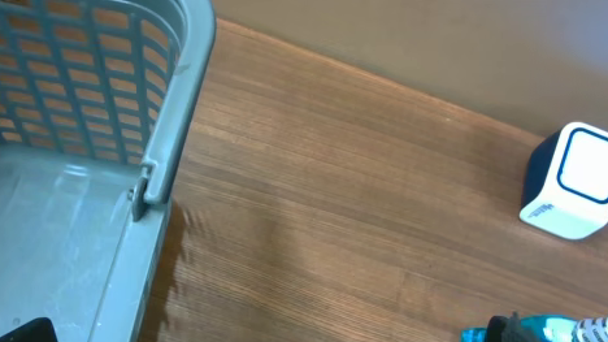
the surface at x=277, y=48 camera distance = 24.9 inches
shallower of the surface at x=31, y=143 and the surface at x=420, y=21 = The surface at x=31, y=143
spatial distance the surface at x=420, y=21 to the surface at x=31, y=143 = 19.4 inches
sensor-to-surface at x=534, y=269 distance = 21.4 inches
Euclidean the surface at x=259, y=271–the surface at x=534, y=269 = 13.7 inches
